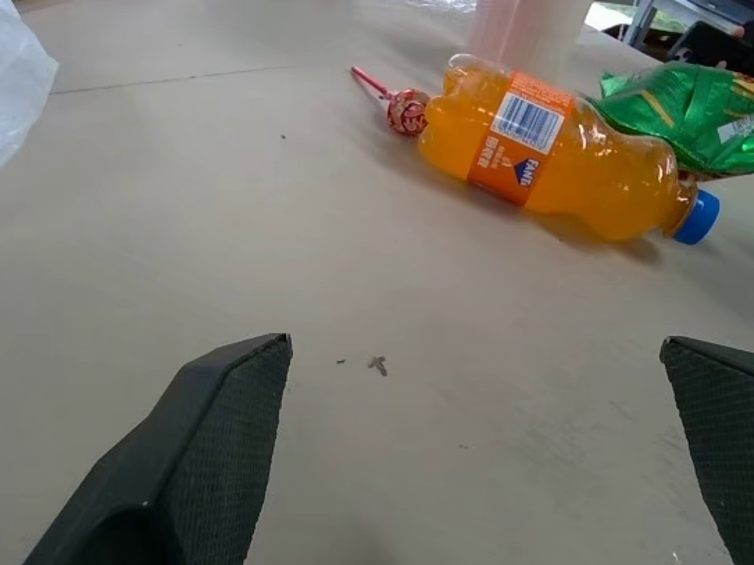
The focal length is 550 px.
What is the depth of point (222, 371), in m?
0.08
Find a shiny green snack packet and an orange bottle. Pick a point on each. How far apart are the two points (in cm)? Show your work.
Shiny green snack packet: at (726, 122), depth: about 26.8 cm
Orange bottle: at (525, 140), depth: about 24.1 cm
Gap across the image: about 10.7 cm
Depth gap = 26.8 - 24.1 = 2.7 cm
Straight-line distance = sqrt(gap across the image^2 + depth gap^2) = sqrt(10.7^2 + 2.7^2) = 11.0 cm
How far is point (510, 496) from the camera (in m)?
0.14
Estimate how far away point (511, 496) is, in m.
0.14
